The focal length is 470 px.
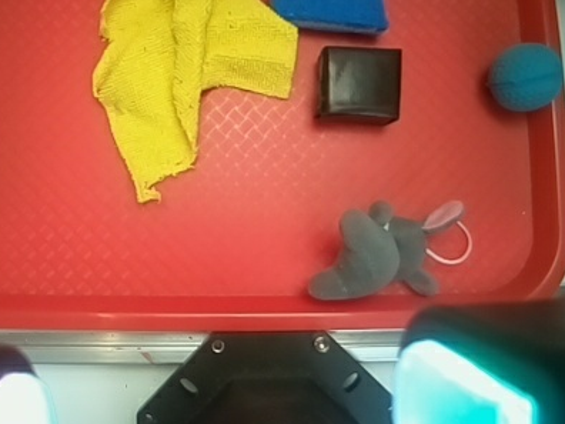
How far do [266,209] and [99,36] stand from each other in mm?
153

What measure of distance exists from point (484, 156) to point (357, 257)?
0.128 metres

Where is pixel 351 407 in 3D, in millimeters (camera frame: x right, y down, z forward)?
(39, 109, 266)

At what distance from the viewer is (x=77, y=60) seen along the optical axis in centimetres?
28.4

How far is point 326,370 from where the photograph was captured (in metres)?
0.271

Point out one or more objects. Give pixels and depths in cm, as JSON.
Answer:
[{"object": "blue ball", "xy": [527, 79], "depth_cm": 28.1}, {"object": "red tray", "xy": [12, 277], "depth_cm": 27.2}, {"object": "blue sponge", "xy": [328, 3], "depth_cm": 28.6}, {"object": "yellow cloth", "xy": [179, 60], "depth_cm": 26.7}, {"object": "grey plush toy", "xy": [377, 253], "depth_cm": 24.9}, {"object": "black box", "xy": [358, 84], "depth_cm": 28.0}]

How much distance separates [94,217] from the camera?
0.920 ft

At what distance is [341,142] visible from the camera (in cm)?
30.1

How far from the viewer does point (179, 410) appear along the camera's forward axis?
0.858 ft

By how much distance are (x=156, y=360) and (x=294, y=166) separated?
0.483ft

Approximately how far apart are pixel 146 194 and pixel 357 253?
12.8 cm

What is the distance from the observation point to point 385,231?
0.254 meters

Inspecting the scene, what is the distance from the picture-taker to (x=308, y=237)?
0.295 metres

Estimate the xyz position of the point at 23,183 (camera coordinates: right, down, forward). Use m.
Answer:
(-0.160, -0.018, 0.275)

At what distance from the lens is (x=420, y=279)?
29.2cm
